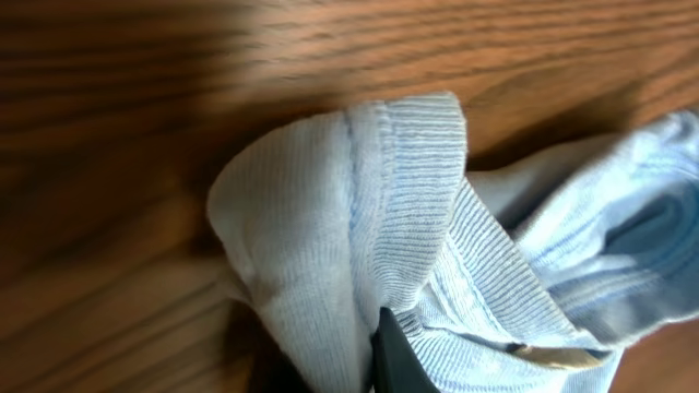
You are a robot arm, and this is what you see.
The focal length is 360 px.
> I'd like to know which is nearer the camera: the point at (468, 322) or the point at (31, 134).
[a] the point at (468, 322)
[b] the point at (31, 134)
[b]
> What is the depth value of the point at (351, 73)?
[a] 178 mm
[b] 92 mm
[b]
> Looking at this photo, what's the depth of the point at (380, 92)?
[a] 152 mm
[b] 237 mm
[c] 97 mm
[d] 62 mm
[c]
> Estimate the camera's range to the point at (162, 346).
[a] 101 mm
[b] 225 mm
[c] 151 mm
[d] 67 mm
[a]
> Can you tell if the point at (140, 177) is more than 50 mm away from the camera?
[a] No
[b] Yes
[b]
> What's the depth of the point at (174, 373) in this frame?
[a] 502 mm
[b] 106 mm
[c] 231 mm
[b]
